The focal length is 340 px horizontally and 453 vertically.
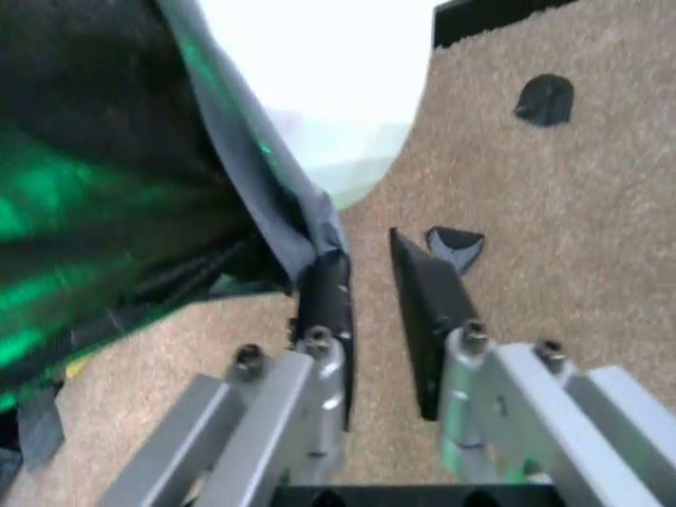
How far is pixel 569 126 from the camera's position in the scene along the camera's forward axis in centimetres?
40.9

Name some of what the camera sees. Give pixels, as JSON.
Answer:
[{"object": "trash bin", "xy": [333, 127]}]

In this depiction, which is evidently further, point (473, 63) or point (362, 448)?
point (473, 63)

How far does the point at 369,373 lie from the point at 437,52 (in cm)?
36.9

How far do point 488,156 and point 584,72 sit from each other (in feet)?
0.448

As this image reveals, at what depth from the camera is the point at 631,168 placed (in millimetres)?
369

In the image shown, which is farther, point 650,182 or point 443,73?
point 443,73

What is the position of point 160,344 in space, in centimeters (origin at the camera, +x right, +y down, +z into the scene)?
(-28.5, 11.1, 56.4)

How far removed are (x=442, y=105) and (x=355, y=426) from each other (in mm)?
347

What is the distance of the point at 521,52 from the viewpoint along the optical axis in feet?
1.515

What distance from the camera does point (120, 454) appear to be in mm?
509

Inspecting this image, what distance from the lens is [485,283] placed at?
39.0 centimetres

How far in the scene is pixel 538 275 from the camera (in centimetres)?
37.3

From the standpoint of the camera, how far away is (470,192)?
0.434 meters

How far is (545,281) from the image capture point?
0.368 meters

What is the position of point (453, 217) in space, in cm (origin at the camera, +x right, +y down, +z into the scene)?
(15.2, -3.6, 43.1)

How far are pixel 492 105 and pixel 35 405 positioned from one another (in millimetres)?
811

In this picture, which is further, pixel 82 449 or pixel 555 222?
pixel 82 449
